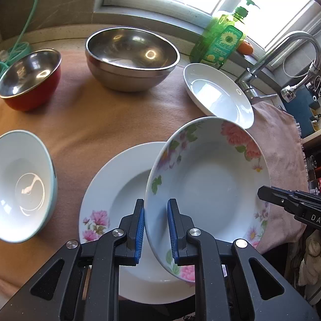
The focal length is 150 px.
Report the point-to-point distance between the large steel bowl at (132,57) and the pink cloth at (100,116). Don't use digits.
twelve centimetres
What is the depth value of the green dish soap bottle at (221,42)? Don't use digits.
twenty-eight centimetres
What's the camera depth reading for the pink cloth at (100,116)? Don't use digits.
nineteen centimetres
Which of pixel (77,170) and the large steel bowl at (132,57) is at the greater distance from the camera?
the large steel bowl at (132,57)
camera to pixel (234,146) distance pls
Don't use digits.
seventeen centimetres
ok so pixel (46,101) and pixel (198,85), which one is further away from the camera in this shot
pixel (198,85)
